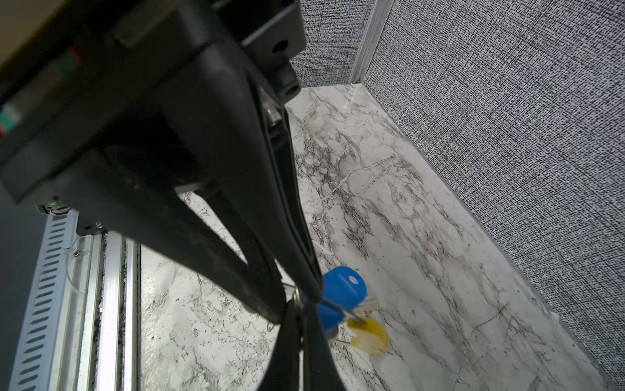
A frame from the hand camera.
Q1. Between the blue key near x=345, y=287 and the metal rail near x=115, y=305, which has the smaller pixel column number, counting from the image's left edge: the metal rail near x=115, y=305 or the blue key near x=345, y=287?
A1. The metal rail.

Q2. With +z pointing forward from the camera, does the blue key near x=345, y=287 have the lesser z coordinate compared with the metal rail near x=115, y=305?
A2. Yes.

Q3. Which of the image's two halves, right or left, should you print if you want the metal rail near x=115, y=305 in the print?
A3. Left.

